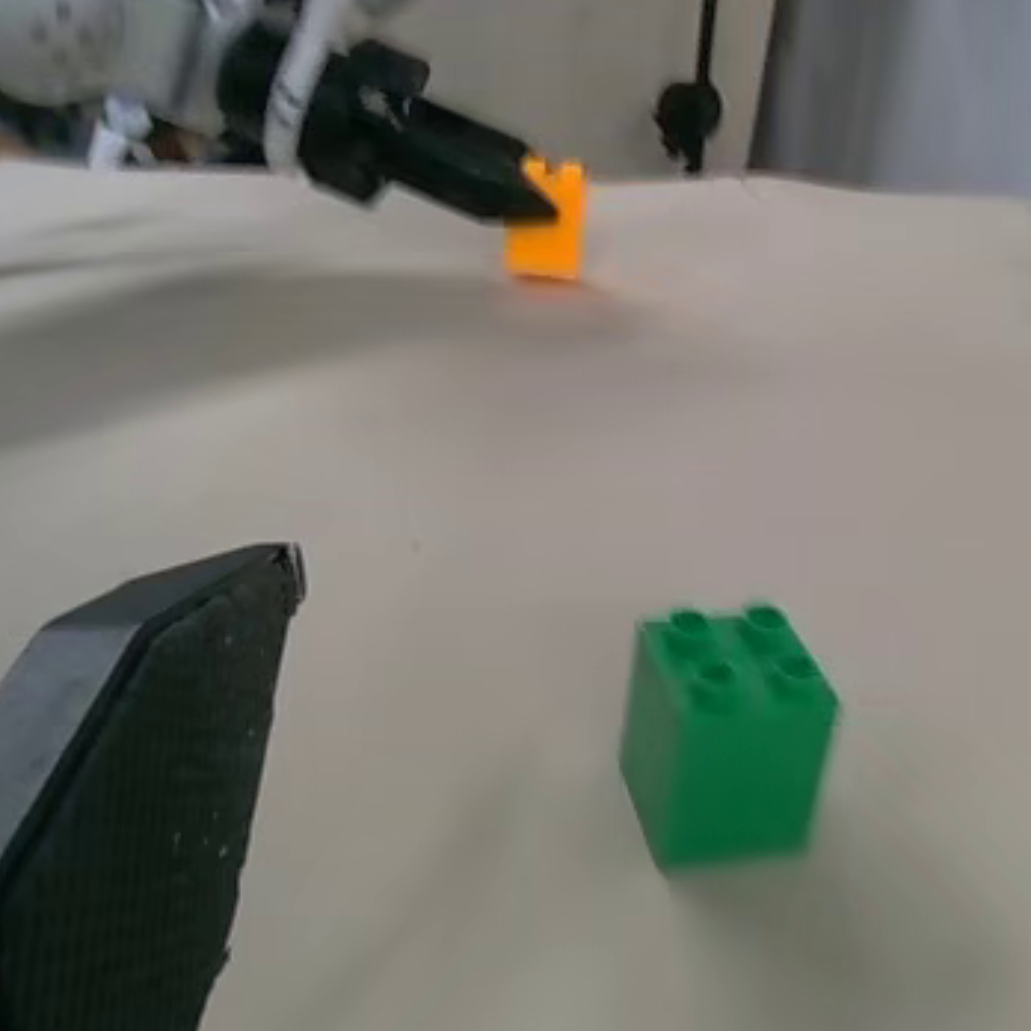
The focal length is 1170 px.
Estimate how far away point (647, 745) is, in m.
0.23
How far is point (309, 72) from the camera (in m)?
0.45
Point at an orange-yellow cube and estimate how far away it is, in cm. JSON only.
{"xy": [549, 217], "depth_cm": 49.3}
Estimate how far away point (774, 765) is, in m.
0.22
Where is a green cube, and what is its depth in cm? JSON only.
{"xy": [730, 730], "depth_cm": 21.4}
